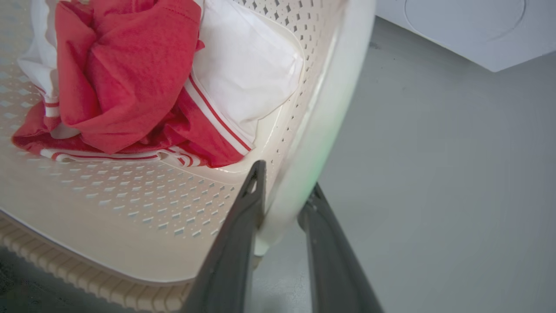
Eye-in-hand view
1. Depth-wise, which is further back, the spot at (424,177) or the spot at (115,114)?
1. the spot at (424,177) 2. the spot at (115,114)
1
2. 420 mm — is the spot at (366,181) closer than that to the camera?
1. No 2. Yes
2
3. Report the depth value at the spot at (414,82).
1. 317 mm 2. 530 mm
1
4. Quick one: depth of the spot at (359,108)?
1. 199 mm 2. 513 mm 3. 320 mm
3
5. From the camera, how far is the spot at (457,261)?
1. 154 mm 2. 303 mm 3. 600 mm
2
